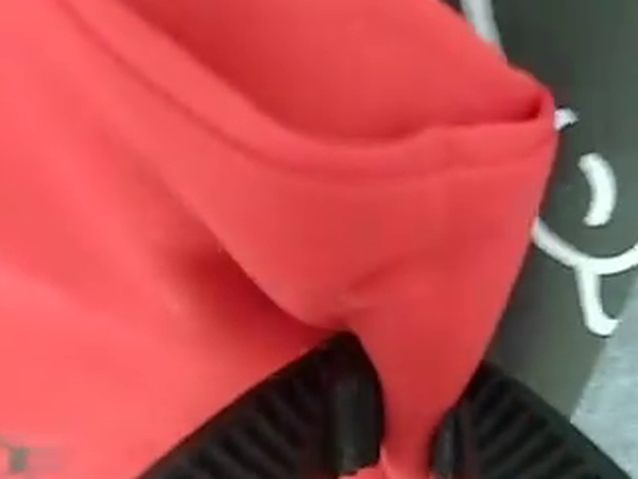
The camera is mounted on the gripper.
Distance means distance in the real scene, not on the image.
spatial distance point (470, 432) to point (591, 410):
119 mm
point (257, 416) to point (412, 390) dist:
26 mm
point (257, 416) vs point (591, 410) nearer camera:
Point (257, 416)
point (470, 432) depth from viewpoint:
112 mm
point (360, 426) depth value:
122 mm
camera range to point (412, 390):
127 mm
